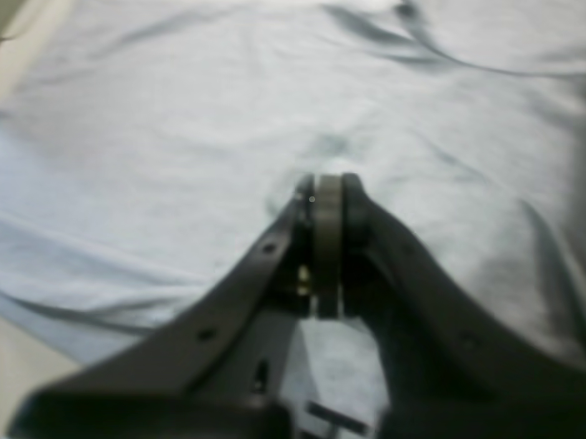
How much distance separates the camera from the shirt at x=185, y=118? 299 millimetres
How much distance separates the camera from the point at x=507, y=214? 174 millimetres
How much distance separates the camera from the point at x=301, y=123? 250 millimetres
How much distance separates the camera from the point at x=362, y=247? 90 millimetres
How much distance separates the camera from the point at x=419, y=313? 62 millimetres
How much distance separates the camera from the point at x=174, y=163? 284 millimetres
what's the real distance the point at x=145, y=300 to the shirt at x=185, y=118 150 millimetres
Work out how far the point at x=420, y=84 is from the camera's viewpoint. 223 millimetres
